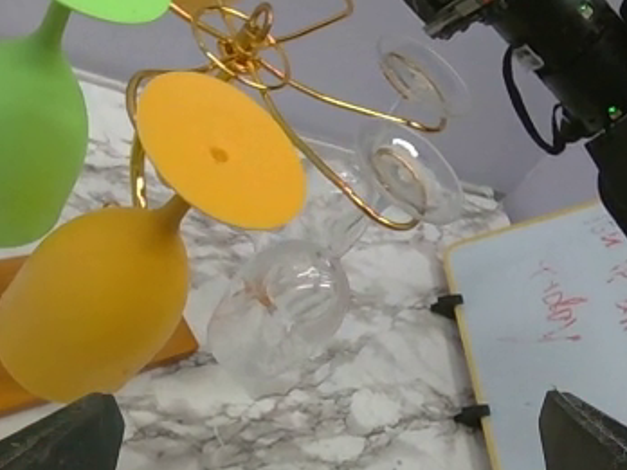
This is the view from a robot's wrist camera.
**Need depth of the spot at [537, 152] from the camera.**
Close to 1114 millimetres.

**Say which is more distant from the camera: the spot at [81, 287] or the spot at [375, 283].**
The spot at [375, 283] is further away.

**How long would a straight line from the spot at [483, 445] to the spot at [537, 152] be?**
~526 millimetres

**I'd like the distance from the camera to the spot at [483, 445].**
775 millimetres.

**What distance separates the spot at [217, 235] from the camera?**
I'd estimate 750 millimetres.

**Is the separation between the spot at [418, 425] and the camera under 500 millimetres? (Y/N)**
N

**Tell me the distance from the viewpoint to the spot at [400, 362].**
Its depth is about 786 millimetres.

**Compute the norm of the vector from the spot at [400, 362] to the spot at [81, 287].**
About 520 millimetres, straight-line.

